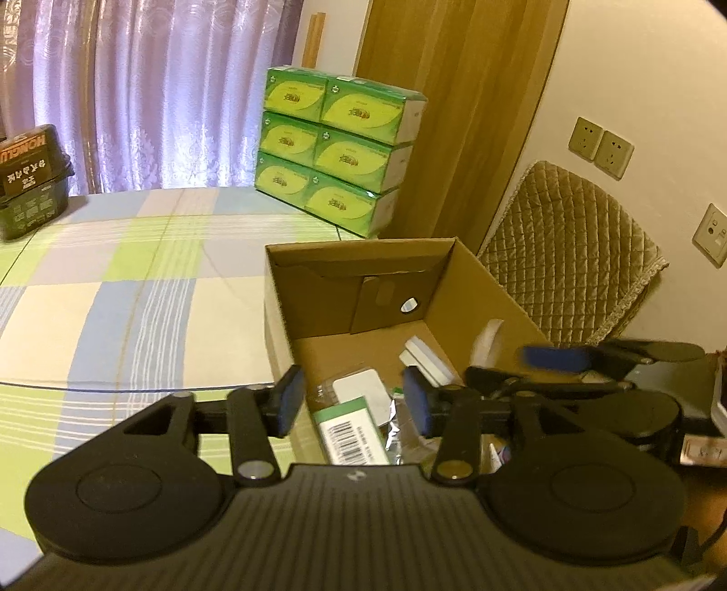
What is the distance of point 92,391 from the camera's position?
25.9 centimetres

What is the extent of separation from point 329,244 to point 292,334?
11.8cm

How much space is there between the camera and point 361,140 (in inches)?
18.86

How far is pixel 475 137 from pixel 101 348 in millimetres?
830

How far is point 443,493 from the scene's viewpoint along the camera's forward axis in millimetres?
54

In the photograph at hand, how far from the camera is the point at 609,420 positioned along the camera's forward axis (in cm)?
9.2

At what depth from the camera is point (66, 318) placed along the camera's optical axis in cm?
30.9

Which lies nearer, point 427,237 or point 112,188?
point 427,237

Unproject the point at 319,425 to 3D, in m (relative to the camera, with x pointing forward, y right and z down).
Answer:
(0.165, -0.019, 0.069)

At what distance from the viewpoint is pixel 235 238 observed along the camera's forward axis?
50.1 cm

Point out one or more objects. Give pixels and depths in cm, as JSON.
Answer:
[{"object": "barcoded green packet", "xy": [354, 437], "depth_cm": 16.2}, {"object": "wall sockets", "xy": [600, 146], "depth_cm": 55.8}, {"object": "checked tablecloth", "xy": [113, 291], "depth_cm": 36.3}]

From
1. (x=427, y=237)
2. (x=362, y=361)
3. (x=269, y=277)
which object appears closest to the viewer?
(x=269, y=277)

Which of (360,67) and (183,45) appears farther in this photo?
(183,45)

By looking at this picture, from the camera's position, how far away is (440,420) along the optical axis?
3.73 inches

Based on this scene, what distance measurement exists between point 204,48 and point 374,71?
92.7cm

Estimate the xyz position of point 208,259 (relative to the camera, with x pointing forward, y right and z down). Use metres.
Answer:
(0.451, -0.211, -0.045)

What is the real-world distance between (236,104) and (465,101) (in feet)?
3.220

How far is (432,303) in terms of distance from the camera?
41.9cm
